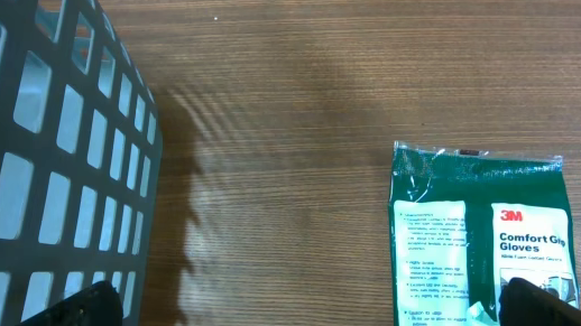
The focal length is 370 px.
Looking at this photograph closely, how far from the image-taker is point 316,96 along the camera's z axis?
310 mm

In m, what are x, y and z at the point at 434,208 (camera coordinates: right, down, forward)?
(0.107, 0.034, 0.263)

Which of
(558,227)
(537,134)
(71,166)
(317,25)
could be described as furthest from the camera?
(317,25)

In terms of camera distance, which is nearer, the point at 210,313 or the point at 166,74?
the point at 210,313

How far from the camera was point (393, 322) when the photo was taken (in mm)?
253

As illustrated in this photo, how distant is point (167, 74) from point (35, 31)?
191 mm

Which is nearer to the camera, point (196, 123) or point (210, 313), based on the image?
point (210, 313)

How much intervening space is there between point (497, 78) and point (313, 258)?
0.22 meters

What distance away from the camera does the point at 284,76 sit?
317 millimetres

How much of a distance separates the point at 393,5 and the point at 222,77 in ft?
0.56

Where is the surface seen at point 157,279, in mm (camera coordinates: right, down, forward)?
(-98, 87, 273)

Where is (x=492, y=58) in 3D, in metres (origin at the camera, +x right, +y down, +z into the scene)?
(0.178, -0.092, 0.311)

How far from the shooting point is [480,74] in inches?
12.09

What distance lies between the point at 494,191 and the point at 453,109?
0.250 ft

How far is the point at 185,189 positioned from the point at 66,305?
219mm

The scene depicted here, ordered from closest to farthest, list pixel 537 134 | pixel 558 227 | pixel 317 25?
pixel 558 227
pixel 537 134
pixel 317 25

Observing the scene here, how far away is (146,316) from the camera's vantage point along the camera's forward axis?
0.27 meters

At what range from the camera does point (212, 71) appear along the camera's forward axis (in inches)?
12.72

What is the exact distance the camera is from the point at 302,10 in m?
0.34

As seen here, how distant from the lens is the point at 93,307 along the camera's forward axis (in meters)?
0.08

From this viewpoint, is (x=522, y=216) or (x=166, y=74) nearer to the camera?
(x=522, y=216)

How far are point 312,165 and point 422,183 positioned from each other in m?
0.09

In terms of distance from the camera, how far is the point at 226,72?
1.056 feet
